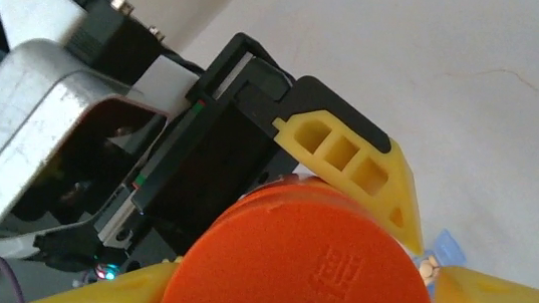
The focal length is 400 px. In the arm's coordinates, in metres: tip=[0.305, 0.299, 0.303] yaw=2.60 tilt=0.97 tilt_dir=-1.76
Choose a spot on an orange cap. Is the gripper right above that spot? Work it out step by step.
Orange cap: at (294, 297)
Where the gripper would land: (311, 283)
Error right in the picture ≈ 0.011 m (as if seen from straight overhead; perspective puts the point's pixel left of the landing spot)
Error up in the picture ≈ -0.004 m
Picture right, in the arm's axes = (cos(yaw), sin(yaw)) = (cos(2.60), sin(2.60)) = (-0.857, 0.516)
Picture up, in the arm's axes = (-sin(yaw), cos(yaw)) = (-0.516, -0.857)
Move = error right × picture right + error up × picture up = 0.011 × (-0.857, 0.516) + (-0.004) × (-0.516, -0.857) = (-0.007, 0.009) m
Goal = tip + move = (0.305, 0.299) + (-0.007, 0.009) = (0.298, 0.308) m
Length of the move = √((-0.007)² + 0.009²) = 0.011 m
Lined up (within 0.02 m)? 0.011 < 0.02, so yes
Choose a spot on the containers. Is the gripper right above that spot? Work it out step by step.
Containers: at (447, 249)
Where the gripper would land: (311, 283)
Error right in the picture ≈ -0.004 m
Error up in the picture ≈ 0.044 m
Picture right, in the arm's axes = (cos(yaw), sin(yaw)) = (cos(2.60), sin(2.60)) = (-0.857, 0.516)
Picture up, in the arm's axes = (-sin(yaw), cos(yaw)) = (-0.516, -0.857)
Move = error right × picture right + error up × picture up = -0.004 × (-0.857, 0.516) + 0.044 × (-0.516, -0.857) = (-0.019, -0.040) m
Goal = tip + move = (0.305, 0.299) + (-0.019, -0.040) = (0.286, 0.259) m
Length of the move = √((-0.019)² + (-0.040)²) = 0.044 m
Lined up (within 0.02 m)? 0.044 ≥ 0.02, so no
